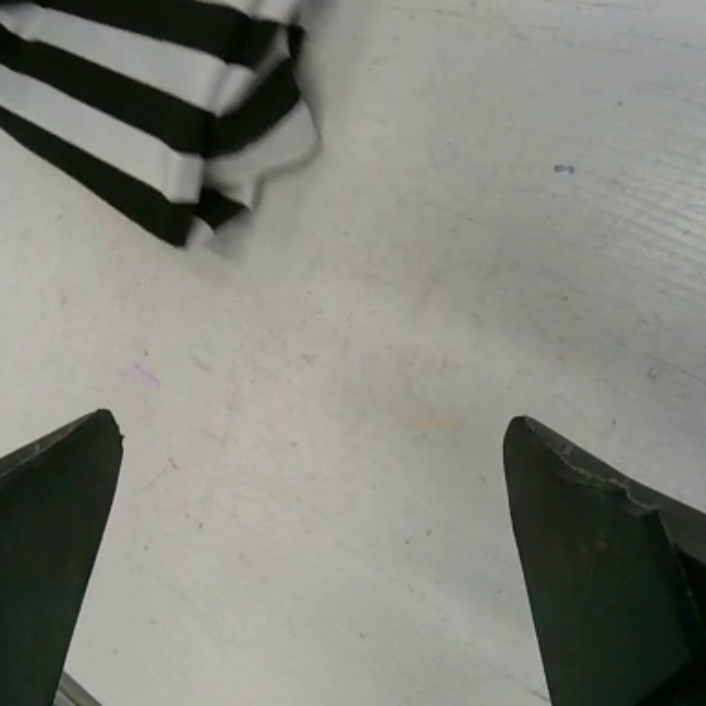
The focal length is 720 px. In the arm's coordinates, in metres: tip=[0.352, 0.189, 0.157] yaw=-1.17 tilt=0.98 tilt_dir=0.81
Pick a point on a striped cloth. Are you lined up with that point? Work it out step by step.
Striped cloth: pixel (148, 80)
Spot straight below the gripper: (515, 393)
Gap right in the picture ≈ -0.165 m
Gap up in the picture ≈ 0.137 m
Picture right, in the arm's axes = (cos(yaw), sin(yaw)) = (cos(-1.17), sin(-1.17)) = (0.390, -0.921)
Picture up, in the arm's axes = (-sin(yaw), cos(yaw)) = (0.921, 0.390)
Move = gap right × picture right + gap up × picture up = -0.165 × (0.390, -0.921) + 0.137 × (0.921, 0.390) = (0.062, 0.205) m
Goal = tip + move = (0.352, 0.189) + (0.062, 0.205) = (0.414, 0.394) m
Distance to move = √(0.062² + 0.205²) = 0.214 m
Lined up (within 0.02 m)? 0.214 ≥ 0.02, so no
